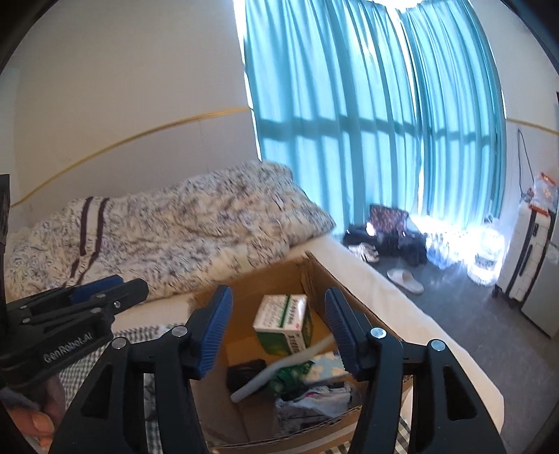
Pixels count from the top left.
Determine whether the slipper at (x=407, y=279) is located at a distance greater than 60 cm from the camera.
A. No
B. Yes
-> B
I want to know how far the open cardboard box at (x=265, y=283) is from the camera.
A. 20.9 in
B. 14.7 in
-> B
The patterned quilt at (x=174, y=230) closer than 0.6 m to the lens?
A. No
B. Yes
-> A
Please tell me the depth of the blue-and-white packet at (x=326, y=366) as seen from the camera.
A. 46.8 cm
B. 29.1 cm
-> B
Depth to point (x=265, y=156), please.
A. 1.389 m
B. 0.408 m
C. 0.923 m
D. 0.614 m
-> A
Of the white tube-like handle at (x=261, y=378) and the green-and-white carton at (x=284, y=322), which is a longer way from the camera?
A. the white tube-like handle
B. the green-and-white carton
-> B
